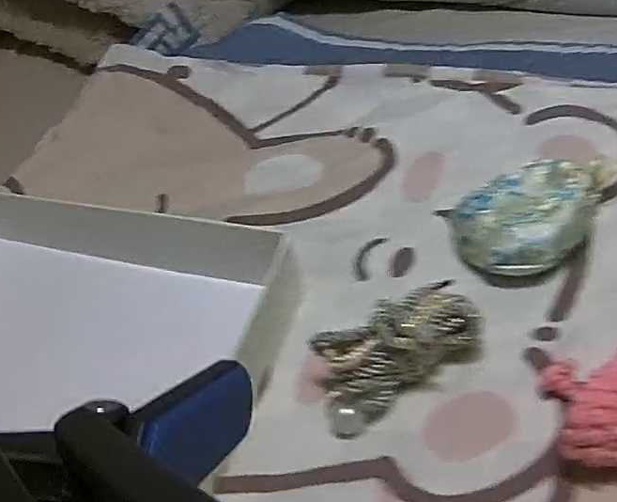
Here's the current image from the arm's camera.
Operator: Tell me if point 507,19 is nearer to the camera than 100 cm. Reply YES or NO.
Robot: YES
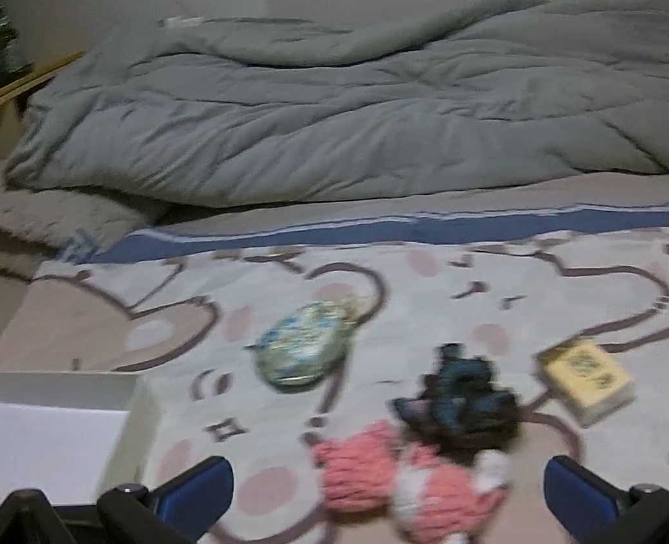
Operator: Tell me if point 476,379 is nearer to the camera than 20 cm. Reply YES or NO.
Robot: NO
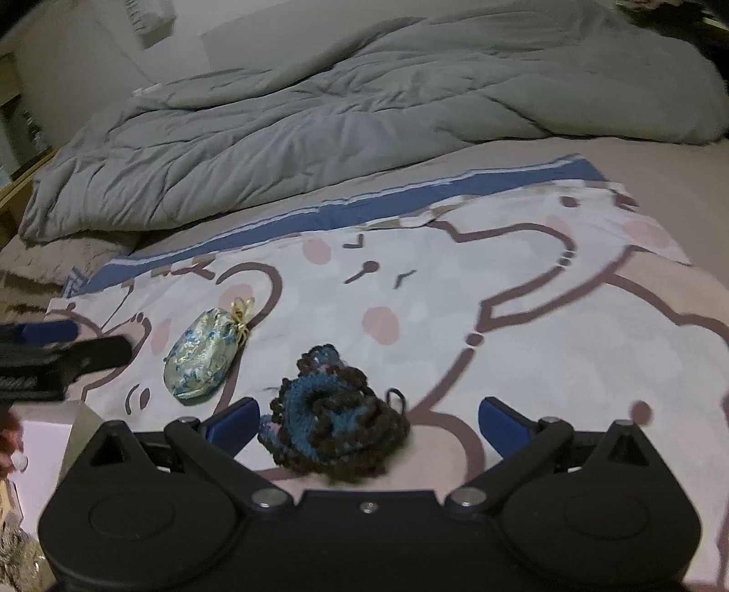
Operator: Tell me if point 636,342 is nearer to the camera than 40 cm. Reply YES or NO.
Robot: YES
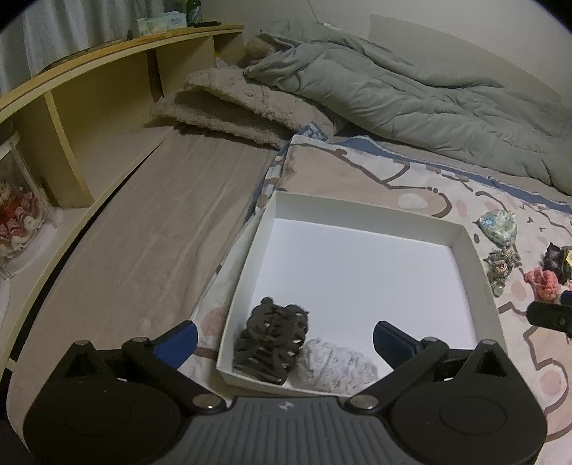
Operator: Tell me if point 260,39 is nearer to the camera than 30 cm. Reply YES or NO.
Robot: NO
